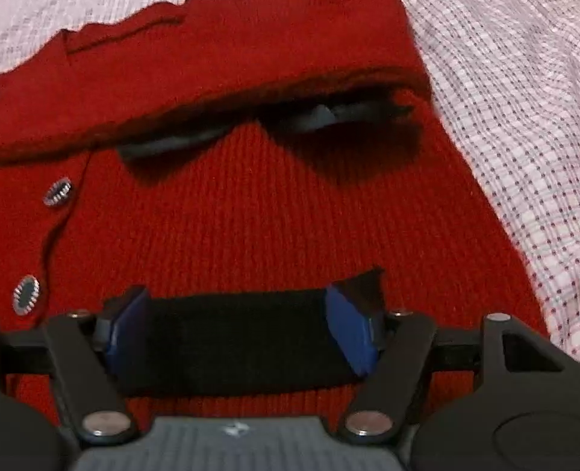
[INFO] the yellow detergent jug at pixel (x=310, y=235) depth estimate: not visible
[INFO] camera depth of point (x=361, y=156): 217 mm
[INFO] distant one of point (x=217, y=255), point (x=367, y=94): point (x=367, y=94)
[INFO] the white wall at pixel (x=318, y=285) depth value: not in the image
